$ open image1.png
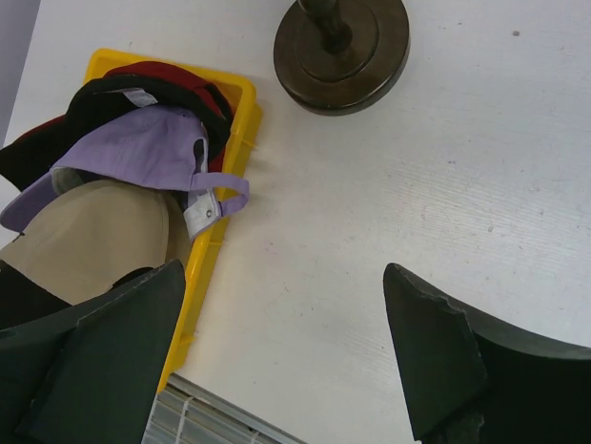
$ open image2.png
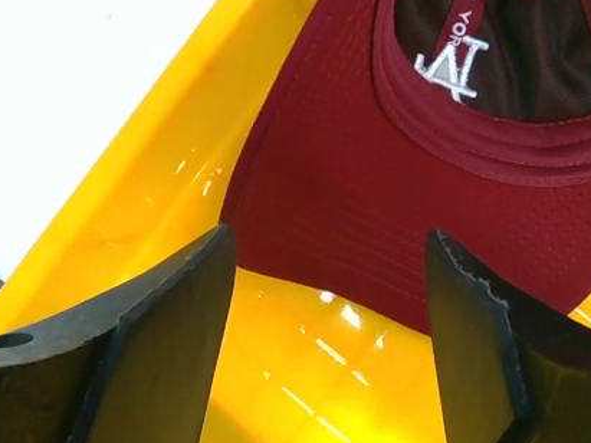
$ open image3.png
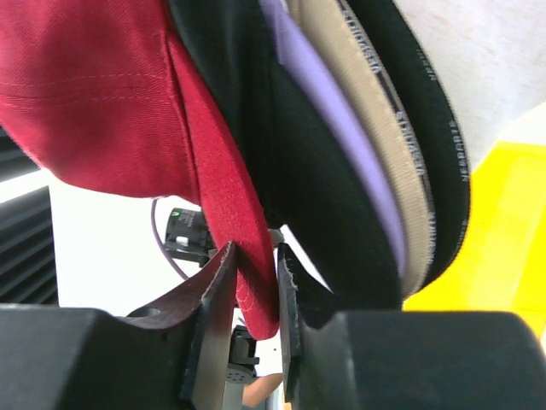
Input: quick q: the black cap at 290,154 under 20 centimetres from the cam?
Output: Yep
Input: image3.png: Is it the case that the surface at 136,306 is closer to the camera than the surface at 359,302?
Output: Nope
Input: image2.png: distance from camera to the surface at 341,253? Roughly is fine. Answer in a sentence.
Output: The distance between the camera and the surface at 341,253 comes out to 23 centimetres.
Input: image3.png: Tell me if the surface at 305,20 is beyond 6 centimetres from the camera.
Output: Yep
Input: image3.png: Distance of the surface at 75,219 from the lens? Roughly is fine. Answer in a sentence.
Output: The camera is separated from the surface at 75,219 by 90 centimetres.
